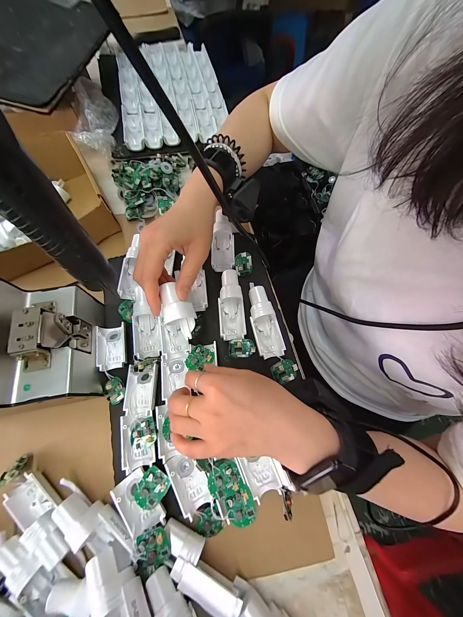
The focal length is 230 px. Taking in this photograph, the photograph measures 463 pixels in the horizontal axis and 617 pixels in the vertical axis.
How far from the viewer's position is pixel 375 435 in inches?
9.96

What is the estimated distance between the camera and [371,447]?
0.656 ft

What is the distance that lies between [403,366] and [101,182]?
1.846 ft

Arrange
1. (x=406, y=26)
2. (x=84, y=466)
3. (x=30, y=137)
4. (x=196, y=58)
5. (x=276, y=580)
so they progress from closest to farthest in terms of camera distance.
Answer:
(x=406, y=26) → (x=276, y=580) → (x=84, y=466) → (x=30, y=137) → (x=196, y=58)

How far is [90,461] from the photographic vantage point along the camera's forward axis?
0.27 m

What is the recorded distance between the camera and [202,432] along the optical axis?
0.20m

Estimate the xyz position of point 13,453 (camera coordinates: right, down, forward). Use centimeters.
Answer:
(-26.3, 17.5, 27.3)

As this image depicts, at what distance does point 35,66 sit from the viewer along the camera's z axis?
39.2 cm

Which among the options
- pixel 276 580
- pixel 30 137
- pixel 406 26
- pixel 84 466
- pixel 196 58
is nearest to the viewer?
pixel 406 26

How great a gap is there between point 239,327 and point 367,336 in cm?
15.4

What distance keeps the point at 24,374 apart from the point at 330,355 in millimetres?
412

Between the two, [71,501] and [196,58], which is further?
[196,58]

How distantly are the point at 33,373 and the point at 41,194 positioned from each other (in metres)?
0.18

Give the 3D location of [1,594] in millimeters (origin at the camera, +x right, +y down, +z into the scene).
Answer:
(-213, 265, 210)

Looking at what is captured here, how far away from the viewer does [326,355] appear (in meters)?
0.40

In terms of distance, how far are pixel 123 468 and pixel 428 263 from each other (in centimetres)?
35.8

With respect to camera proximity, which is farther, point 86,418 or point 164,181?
point 164,181

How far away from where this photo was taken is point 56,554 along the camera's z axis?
0.702 ft

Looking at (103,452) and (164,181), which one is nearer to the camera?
(103,452)

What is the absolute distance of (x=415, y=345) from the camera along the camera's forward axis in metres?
0.22

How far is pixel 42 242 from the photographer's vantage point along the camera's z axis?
172 millimetres

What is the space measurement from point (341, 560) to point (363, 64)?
1.586 ft

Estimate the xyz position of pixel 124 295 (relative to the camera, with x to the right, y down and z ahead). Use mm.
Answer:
(-152, -18, 324)
